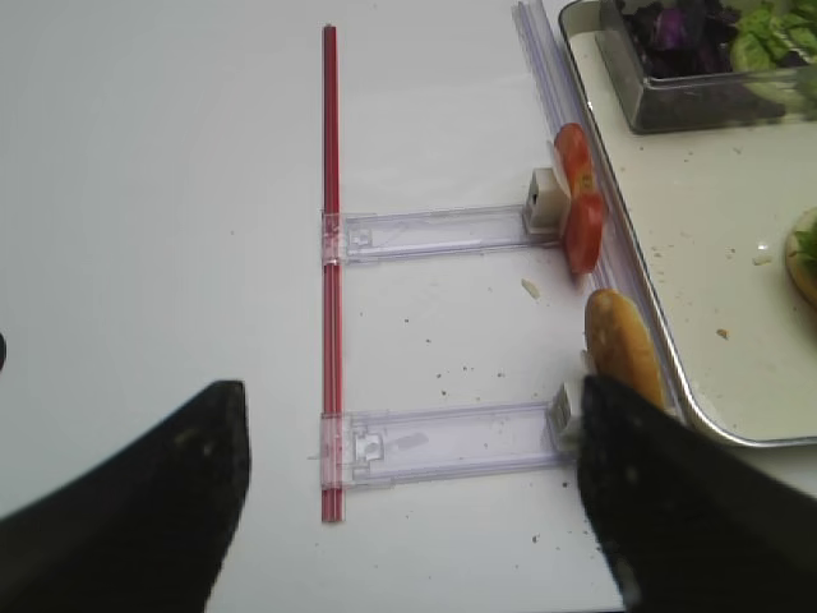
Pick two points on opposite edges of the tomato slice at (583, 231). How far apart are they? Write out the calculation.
Physical size ≈ 4.7 cm
Edges: (579, 274), (587, 192)
Size in the image = √((587 − 579)² + (274 − 192)²) = 82 px
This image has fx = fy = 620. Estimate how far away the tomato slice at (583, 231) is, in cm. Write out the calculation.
Distance from the camera = focal length × physical size / size in the image = 620 × 4.7 / 82 = 35.5 cm
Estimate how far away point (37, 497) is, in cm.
32.4
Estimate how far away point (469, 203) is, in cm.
42.1
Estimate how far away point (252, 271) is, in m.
0.396
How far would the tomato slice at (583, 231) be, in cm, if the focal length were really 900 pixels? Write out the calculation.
Distance from the camera = focal length × physical size / size in the image = 900 × 4.7 / 82 = 51.6 cm
